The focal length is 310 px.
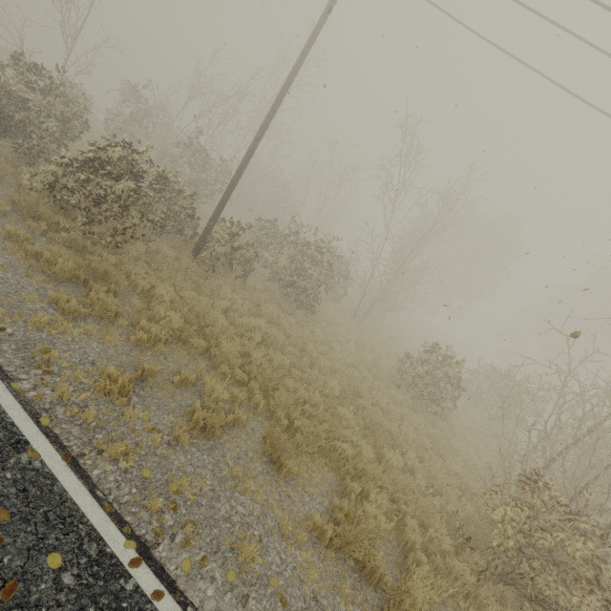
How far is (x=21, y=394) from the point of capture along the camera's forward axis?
4137mm

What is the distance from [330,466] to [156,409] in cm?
396

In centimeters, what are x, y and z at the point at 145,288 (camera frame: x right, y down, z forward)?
(-436, -46, 834)

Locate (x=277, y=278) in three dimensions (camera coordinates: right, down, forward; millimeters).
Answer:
(-1453, -1404, 15766)

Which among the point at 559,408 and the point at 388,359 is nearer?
the point at 559,408

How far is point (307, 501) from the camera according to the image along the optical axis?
5.46m

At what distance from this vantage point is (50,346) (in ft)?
16.8

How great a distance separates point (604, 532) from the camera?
5.58 m

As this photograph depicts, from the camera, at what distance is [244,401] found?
6.57 m

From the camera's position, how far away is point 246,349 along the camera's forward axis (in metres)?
8.28

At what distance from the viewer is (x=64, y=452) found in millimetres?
3828

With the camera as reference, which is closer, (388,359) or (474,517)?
(474,517)

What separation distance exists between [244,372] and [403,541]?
483cm

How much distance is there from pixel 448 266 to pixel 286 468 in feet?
98.8

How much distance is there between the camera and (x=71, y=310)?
5.94 m

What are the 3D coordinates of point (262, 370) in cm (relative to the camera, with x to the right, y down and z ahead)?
(-109, 164, 767)

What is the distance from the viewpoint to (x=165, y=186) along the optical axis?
9.53 m

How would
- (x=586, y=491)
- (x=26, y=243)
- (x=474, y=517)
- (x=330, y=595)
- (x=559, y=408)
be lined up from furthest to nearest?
(x=559, y=408), (x=474, y=517), (x=26, y=243), (x=586, y=491), (x=330, y=595)

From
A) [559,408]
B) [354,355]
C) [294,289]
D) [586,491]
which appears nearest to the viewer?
[586,491]

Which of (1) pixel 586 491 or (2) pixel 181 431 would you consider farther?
(1) pixel 586 491

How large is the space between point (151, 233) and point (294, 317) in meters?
6.36

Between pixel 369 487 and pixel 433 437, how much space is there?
478 centimetres

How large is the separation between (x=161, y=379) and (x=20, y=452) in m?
2.49
